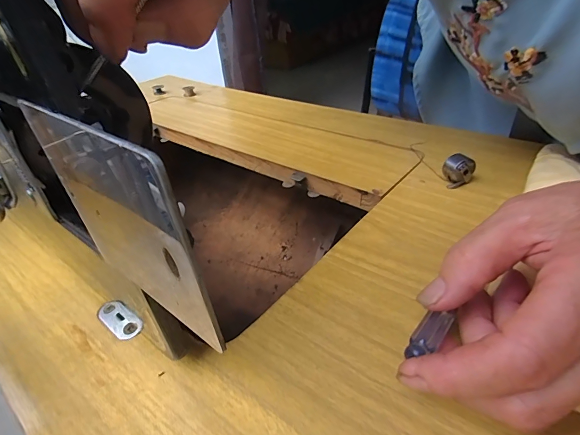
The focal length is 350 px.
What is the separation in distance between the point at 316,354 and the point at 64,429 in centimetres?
11.6

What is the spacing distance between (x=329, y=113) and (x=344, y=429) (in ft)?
1.291

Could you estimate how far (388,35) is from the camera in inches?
34.43

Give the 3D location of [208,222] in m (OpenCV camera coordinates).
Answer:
(-0.132, 0.007, 0.562)

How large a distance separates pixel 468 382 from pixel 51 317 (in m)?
0.220

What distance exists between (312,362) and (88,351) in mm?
119

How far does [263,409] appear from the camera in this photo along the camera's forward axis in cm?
15.2

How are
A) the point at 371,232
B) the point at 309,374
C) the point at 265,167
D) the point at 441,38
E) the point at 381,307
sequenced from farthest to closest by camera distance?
the point at 441,38 > the point at 265,167 > the point at 371,232 > the point at 381,307 > the point at 309,374

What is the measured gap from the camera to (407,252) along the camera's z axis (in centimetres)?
22.9

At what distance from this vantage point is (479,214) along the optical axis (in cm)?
25.5

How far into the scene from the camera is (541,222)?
0.472 ft

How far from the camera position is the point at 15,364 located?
0.180 m

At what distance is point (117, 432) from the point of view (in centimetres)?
14.9

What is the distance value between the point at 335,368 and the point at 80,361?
0.131m

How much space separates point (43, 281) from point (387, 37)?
91.2cm

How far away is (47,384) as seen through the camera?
0.170m

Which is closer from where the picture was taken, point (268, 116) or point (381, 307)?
point (381, 307)

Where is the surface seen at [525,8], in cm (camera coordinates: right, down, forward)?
(13.4, -11.9, 19.7)

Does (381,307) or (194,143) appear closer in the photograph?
(381,307)

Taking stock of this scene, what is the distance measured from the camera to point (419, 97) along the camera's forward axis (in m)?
0.452

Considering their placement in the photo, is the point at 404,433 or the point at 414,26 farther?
the point at 414,26

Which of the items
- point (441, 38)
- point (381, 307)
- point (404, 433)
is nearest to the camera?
point (404, 433)

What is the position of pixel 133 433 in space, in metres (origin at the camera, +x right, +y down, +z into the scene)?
(-0.067, 0.092, 0.148)
